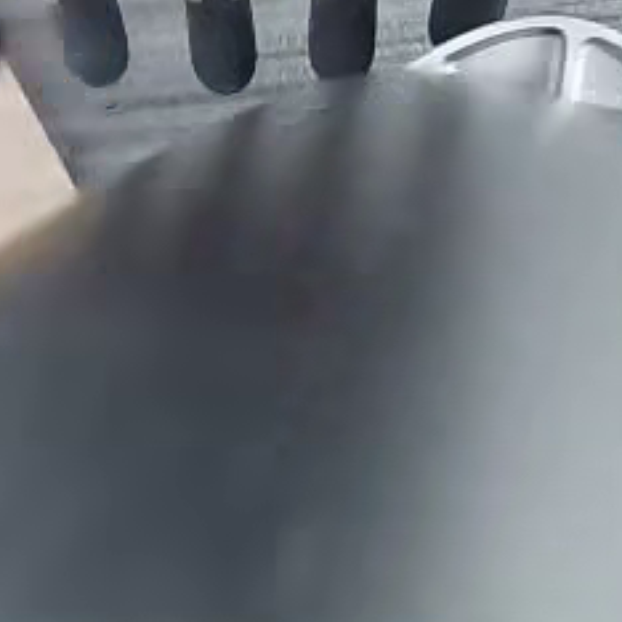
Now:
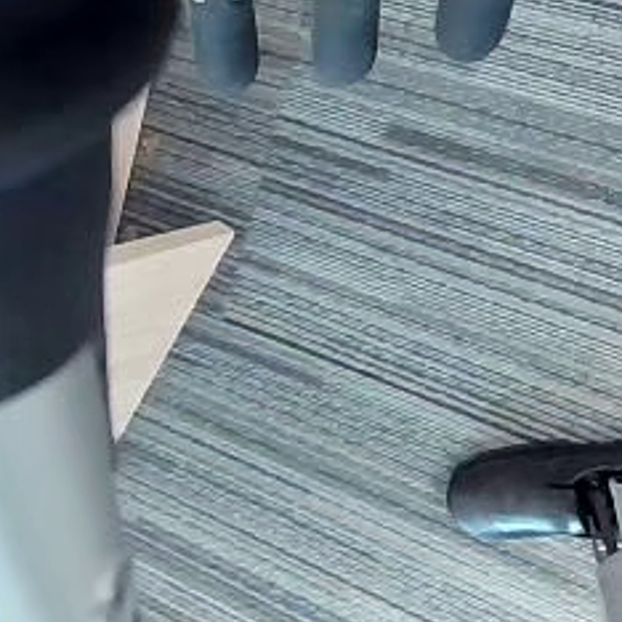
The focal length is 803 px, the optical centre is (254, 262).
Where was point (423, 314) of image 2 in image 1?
hidden
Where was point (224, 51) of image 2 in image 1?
on the gripper
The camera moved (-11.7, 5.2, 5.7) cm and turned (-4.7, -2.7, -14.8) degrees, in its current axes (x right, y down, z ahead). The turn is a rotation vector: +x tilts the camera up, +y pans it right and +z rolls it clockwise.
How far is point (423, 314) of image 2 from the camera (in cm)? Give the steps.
In image 1: hidden, so can't triangulate
Depth ~ 63.3 cm
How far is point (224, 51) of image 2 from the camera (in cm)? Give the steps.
In image 1: it moves with the camera, so can't triangulate
Depth ~ 17.4 cm
